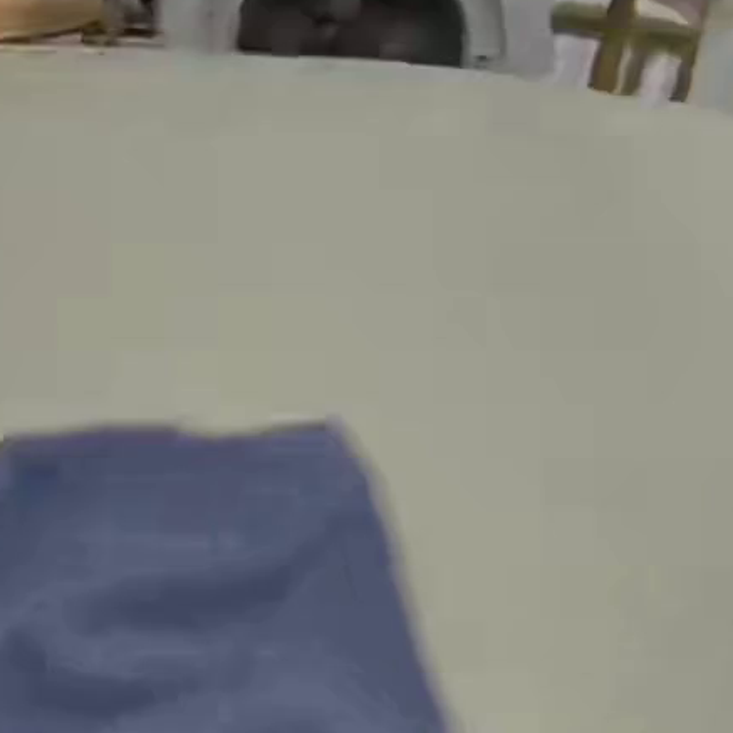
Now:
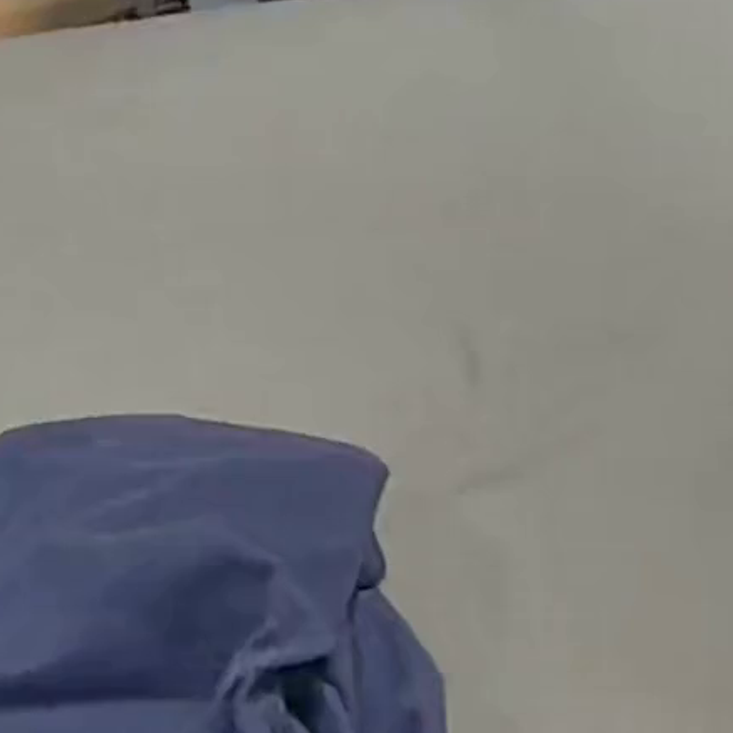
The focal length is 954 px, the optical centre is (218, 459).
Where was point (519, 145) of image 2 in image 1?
[503, 360]
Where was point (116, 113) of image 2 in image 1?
out of view
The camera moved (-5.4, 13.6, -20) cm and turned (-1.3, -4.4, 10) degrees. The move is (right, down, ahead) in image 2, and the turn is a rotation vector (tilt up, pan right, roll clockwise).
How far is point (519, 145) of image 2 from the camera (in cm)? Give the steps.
Same point in image 1: (503, 360)
Lens distortion: too large to triangulate
Estimated depth ~ 61.5 cm
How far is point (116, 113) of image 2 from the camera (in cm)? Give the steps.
Same point in image 1: out of view, so can't triangulate
Estimated depth ~ 77.3 cm
